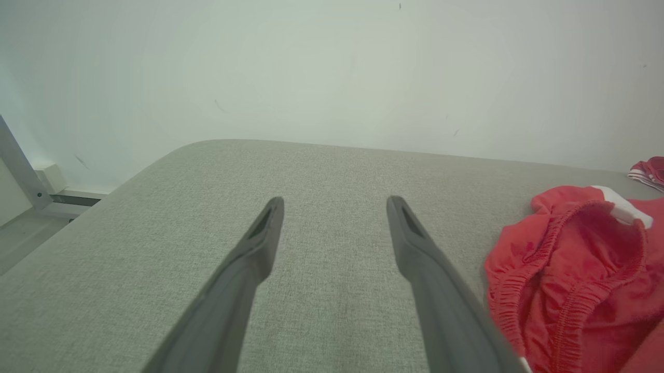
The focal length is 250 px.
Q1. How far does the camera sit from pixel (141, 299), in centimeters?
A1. Maybe 20 cm.

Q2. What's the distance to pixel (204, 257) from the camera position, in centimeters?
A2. Close to 23 cm.

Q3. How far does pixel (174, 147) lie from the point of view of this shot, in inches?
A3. Maybe 26 in.

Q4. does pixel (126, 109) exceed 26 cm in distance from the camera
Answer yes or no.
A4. Yes.

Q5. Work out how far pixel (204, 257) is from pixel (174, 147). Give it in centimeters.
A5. That's roughly 57 cm.

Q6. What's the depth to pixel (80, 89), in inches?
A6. Close to 24 in.

